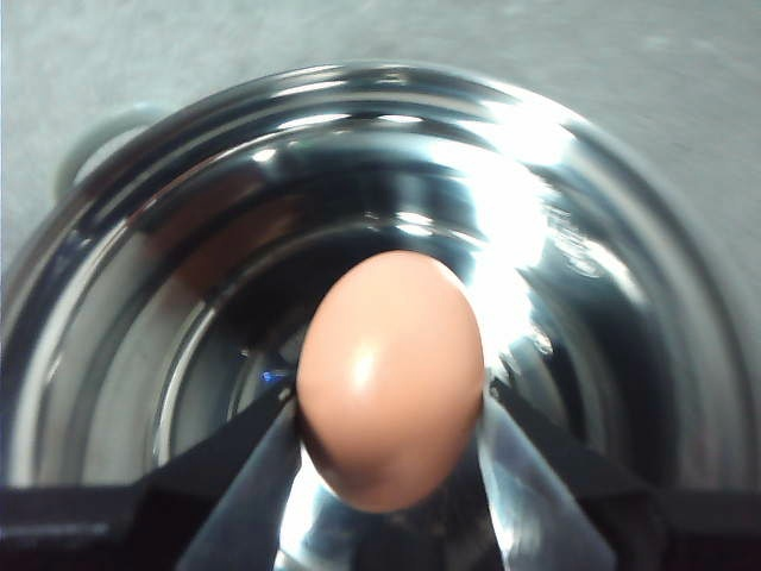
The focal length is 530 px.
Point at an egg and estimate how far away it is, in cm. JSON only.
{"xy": [389, 380], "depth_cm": 10.2}
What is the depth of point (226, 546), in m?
0.084
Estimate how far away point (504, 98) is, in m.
0.187
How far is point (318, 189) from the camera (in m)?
0.220
